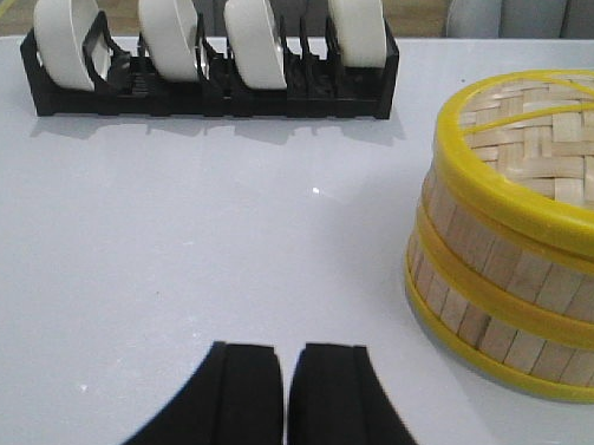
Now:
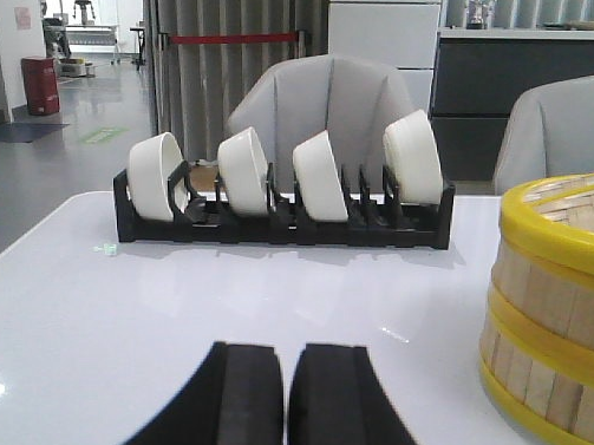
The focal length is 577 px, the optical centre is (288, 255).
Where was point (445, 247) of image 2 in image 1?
[387, 116]
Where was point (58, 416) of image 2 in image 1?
[0, 347]
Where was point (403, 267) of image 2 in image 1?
[342, 144]
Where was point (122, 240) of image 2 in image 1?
[41, 113]
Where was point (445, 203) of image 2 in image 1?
[389, 70]
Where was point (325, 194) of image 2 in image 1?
[261, 63]
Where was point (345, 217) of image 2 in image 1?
[283, 85]
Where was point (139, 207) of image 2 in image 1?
[54, 74]
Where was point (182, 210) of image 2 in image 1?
[104, 76]
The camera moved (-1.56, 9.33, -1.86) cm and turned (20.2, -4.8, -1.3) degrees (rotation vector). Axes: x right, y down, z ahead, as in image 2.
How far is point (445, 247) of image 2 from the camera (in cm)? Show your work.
In image 1: (387, 116)
Lens distortion: small
Corrected for the turn = (387, 116) rotated by (-20.2, 4.8, 1.3) degrees = (436, 325)
Shift in y = 325 - 247 = 78 px
Pixels from centre = 325 - 255 = 70 px
Depth = (focal length * move down - pixels from centre * move ahead) / shift = (577 * 9.33 - 70 * (-1.86)) / 78 = (5383.41 - (-130.2)) / 78 = 5513.61 / 78 = 70.7 cm
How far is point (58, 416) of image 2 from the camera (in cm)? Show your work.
In image 1: (0, 347)
Lens distortion: small
Corrected for the turn = (0, 347) rotated by (-20.2, 4.8, 1.3) degrees = (22, 562)
Shift in y = 562 - 416 = 146 px
Pixels from centre = 562 - 255 = 307 px
Depth = (focal length * move down - pixels from centre * move ahead) / shift = (577 * 9.33 - 307 * (-1.86)) / 146 = (5383.41 - (-571.02)) / 146 = 5954.43 / 146 = 40.8 cm
